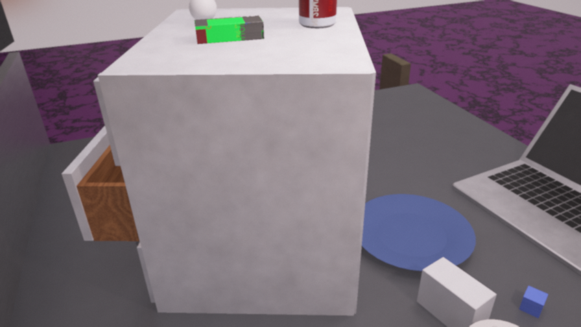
How far does the plate located at 415,231 sit from the box located at 229,29? Measure in meters. 0.47 meters
So which is further, the plate located at 415,231 or the box located at 229,29? the plate
For the log: distance between the point at 269,183 and the cube located at 533,302? Measure in meters. 0.41 meters
What's the distance from my viewpoint to the cube located at 533,302? Measure in meters. 0.62 meters
